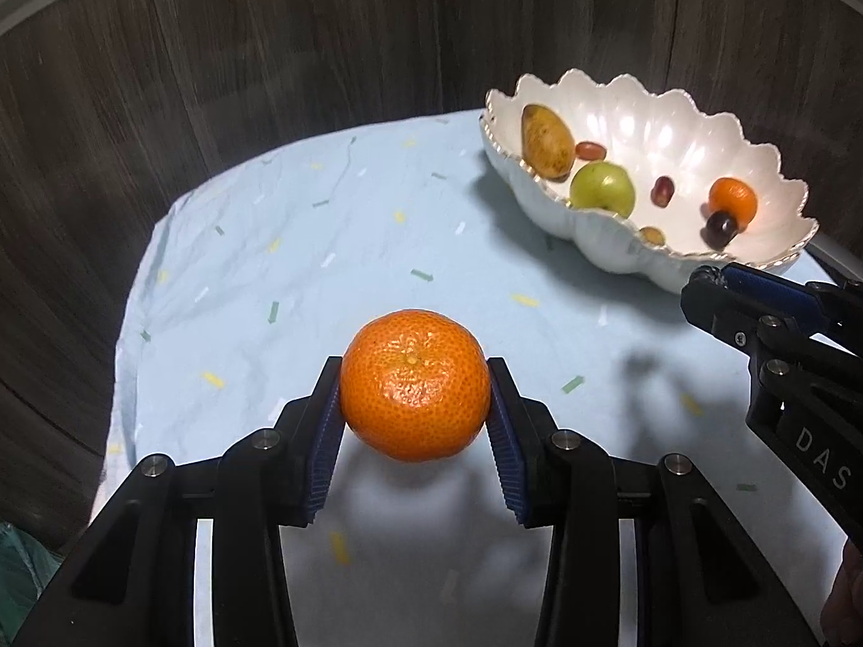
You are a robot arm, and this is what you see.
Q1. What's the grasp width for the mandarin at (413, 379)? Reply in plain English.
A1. The estimated width of the mandarin at (413, 379) is 4.0 cm.

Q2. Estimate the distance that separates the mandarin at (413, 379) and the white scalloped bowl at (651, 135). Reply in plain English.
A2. The actual distance between the mandarin at (413, 379) and the white scalloped bowl at (651, 135) is close to 37.3 cm.

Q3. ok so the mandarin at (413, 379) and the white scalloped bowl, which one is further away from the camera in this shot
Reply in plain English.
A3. Depth comparison of the mandarin at (413, 379) and the white scalloped bowl: the farther is the white scalloped bowl.

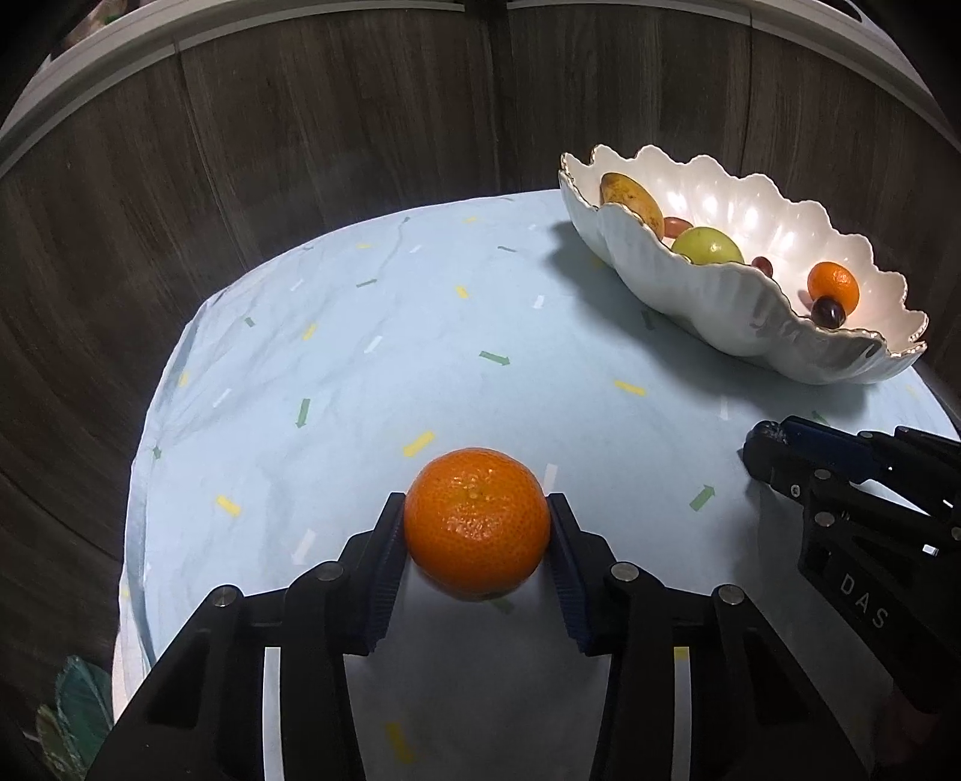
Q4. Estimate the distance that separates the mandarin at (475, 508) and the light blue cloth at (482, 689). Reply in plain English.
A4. The actual distance between the mandarin at (475, 508) and the light blue cloth at (482, 689) is close to 6.0 cm.

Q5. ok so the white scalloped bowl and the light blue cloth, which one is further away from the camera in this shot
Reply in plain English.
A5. Depth comparison of the white scalloped bowl and the light blue cloth: the farther is the white scalloped bowl.

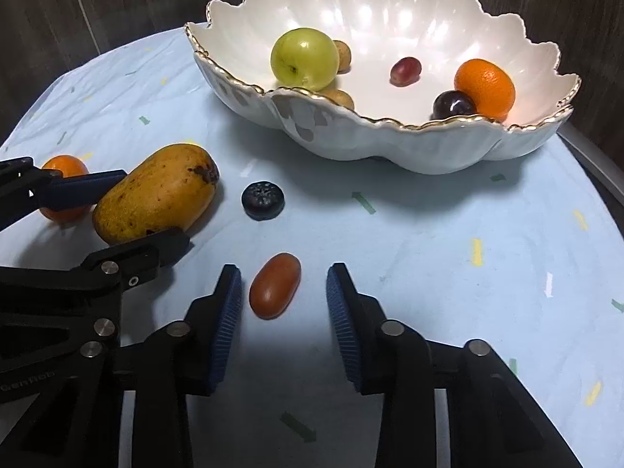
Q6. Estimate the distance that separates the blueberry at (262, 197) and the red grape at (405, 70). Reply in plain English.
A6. The actual distance between the blueberry at (262, 197) and the red grape at (405, 70) is close to 15.0 cm.

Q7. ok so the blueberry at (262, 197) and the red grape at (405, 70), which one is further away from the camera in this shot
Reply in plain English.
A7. Depth comparison of the blueberry at (262, 197) and the red grape at (405, 70): the farther is the red grape.

